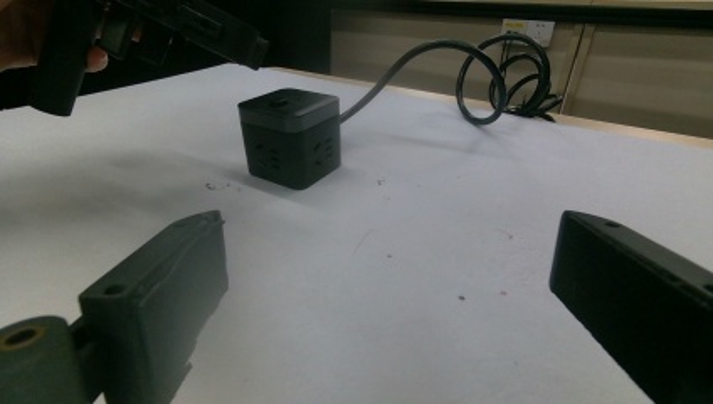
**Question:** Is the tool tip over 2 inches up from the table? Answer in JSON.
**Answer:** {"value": true}

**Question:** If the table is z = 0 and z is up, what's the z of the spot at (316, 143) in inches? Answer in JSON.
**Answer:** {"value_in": 1.3}

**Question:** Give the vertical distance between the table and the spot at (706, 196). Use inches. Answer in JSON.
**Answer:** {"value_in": 0.0}

